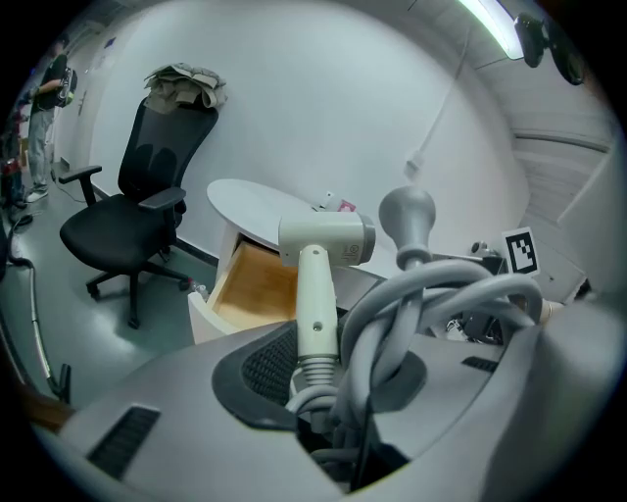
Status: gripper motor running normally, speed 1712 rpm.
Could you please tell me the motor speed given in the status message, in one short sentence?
The motor speed is 1712 rpm.
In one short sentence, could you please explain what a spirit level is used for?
A spirit level is used to check whether a surface is perfectly horizontal or vertical.
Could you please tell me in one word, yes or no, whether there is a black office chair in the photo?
Yes
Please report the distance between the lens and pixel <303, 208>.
About 65.5 cm
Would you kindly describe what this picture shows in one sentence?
A fisheye view shows a pale hair dryer with a thick grey cord in front of a white table with an open drawer, with a black office chair and a person standing off to the left.
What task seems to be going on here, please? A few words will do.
Handling a hair dryer near an open drawer
